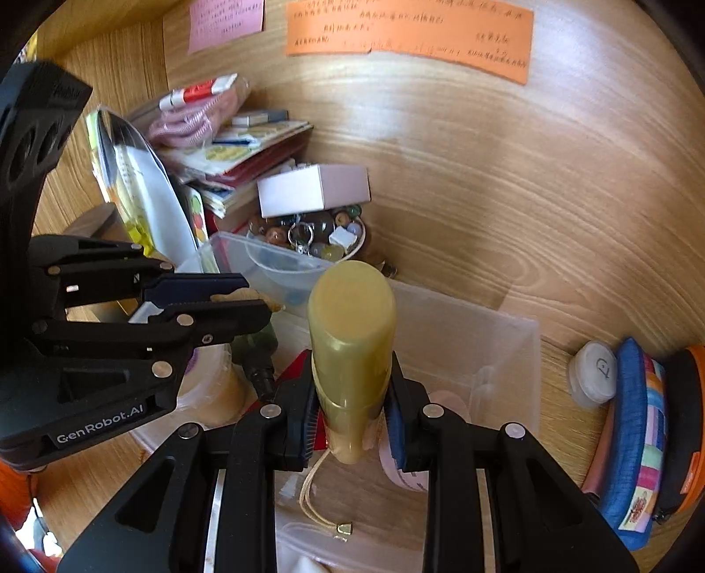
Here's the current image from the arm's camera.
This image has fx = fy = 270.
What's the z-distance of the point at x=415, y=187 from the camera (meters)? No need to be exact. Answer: 0.22 m.
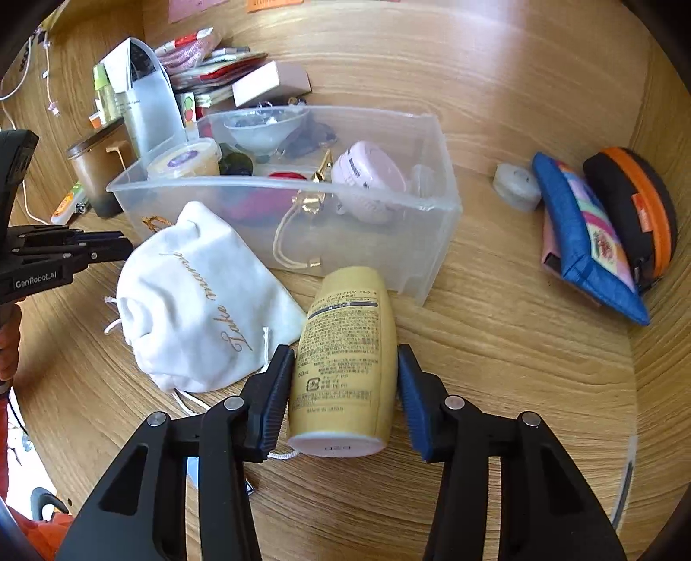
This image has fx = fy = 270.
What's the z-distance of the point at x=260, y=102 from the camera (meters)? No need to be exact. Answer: 0.26 m.
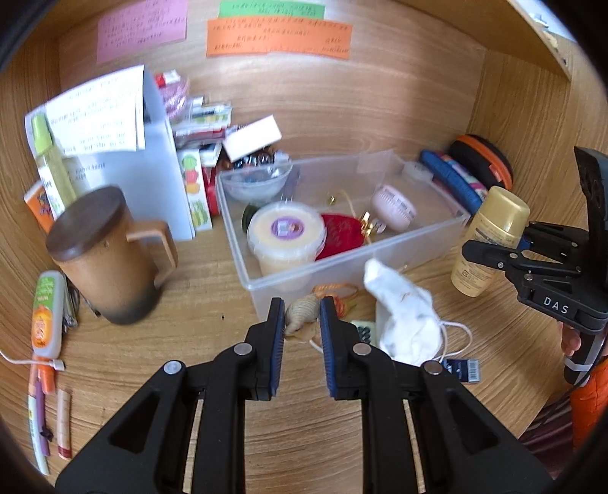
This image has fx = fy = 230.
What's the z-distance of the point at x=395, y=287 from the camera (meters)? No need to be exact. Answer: 0.18 m.
